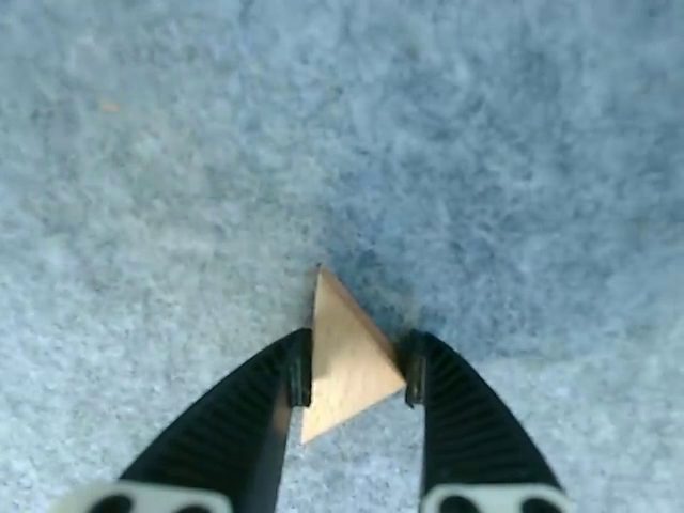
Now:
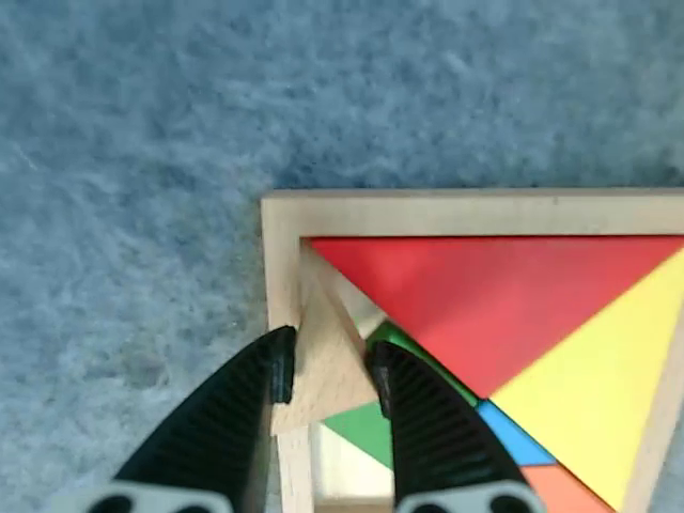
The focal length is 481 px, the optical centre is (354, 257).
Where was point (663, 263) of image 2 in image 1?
out of view
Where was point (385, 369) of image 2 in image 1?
on the gripper
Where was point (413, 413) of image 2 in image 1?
on the gripper
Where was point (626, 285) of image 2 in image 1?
out of view
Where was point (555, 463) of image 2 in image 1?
out of view
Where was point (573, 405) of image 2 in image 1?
out of view
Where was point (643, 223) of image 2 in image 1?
out of view
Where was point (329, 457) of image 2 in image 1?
out of view
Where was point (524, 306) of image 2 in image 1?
out of view
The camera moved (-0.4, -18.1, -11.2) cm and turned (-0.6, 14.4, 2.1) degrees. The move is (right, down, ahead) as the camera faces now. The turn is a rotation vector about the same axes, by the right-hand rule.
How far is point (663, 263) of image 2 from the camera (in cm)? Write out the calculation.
In image 1: out of view, so can't triangulate
Estimated depth ≈ 12.7 cm
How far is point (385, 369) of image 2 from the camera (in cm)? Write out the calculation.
In image 1: it moves with the camera, so can't triangulate
Estimated depth ≈ 11.2 cm
